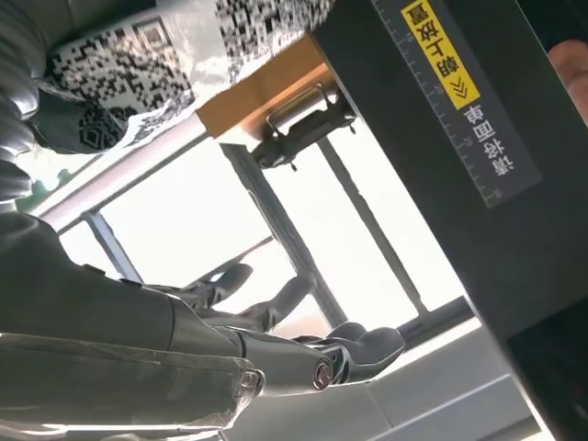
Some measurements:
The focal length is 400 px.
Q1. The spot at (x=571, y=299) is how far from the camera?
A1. Roughly 392 mm

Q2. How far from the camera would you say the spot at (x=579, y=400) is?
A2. Roughly 408 mm

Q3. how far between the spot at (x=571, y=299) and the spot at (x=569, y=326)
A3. Roughly 29 mm

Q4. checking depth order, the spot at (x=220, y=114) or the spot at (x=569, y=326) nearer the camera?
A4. The spot at (x=569, y=326)

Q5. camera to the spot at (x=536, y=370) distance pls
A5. Roughly 409 mm

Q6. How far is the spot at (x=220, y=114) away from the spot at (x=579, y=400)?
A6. Roughly 522 mm

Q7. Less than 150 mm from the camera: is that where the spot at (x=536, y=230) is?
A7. No

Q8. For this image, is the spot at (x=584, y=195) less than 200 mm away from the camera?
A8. No

